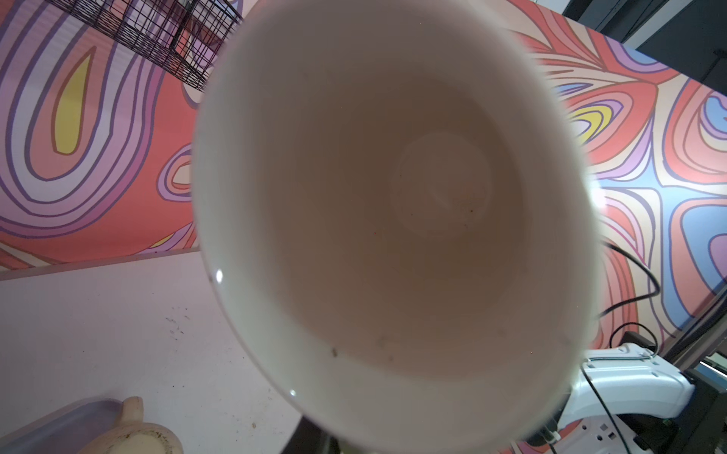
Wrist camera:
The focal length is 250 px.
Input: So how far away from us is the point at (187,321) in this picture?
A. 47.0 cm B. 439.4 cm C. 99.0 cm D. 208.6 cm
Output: A
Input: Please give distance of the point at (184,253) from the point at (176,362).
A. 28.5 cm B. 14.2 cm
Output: A
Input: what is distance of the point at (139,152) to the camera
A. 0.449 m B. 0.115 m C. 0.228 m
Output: A
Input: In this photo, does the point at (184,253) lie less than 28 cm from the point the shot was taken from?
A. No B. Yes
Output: A
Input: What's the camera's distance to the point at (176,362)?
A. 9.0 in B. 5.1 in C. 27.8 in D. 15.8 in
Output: D
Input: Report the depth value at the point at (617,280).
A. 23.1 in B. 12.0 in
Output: A
